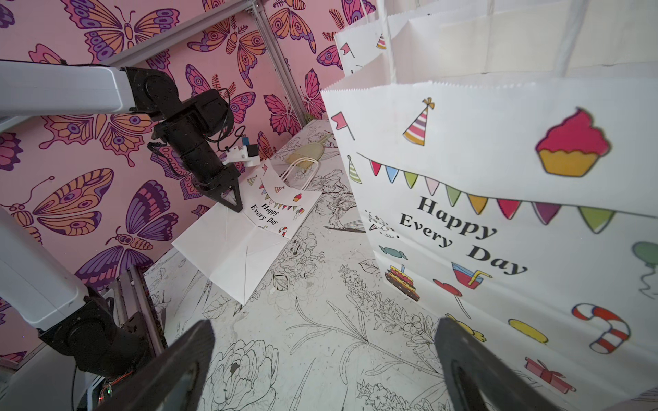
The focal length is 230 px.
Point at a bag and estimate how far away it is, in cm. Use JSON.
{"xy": [231, 244], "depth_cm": 52.3}
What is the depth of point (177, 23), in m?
0.614
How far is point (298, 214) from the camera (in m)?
0.528
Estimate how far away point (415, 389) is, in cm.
25.0
